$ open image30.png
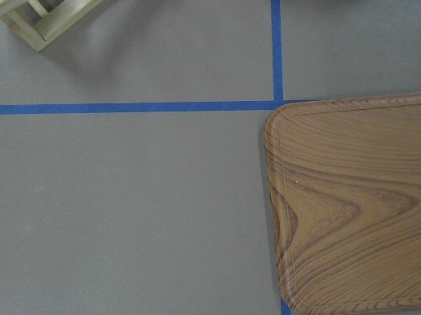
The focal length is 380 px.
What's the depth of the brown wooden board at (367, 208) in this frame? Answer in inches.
It's roughly 15.2 inches from the lens.
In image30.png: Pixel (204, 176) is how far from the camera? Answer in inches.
Approximately 15.6 inches.
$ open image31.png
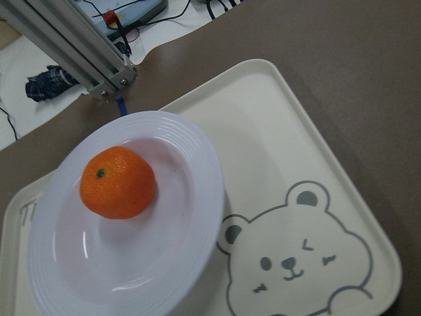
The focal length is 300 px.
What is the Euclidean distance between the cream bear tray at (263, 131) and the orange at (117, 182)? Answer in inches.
5.8 inches or so.
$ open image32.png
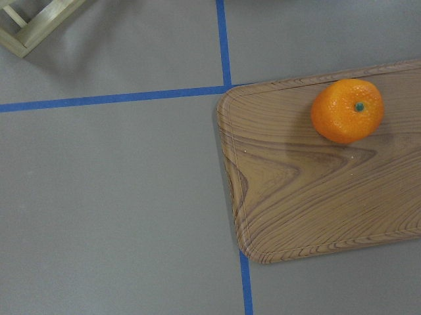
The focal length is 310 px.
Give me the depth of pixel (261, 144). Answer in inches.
Around 14.7 inches.
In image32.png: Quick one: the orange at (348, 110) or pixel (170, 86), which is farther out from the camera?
I think pixel (170, 86).
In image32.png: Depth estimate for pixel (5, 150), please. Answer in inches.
That's 14.9 inches.
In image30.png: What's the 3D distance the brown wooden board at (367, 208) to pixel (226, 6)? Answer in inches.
Somewhere around 10.2 inches.
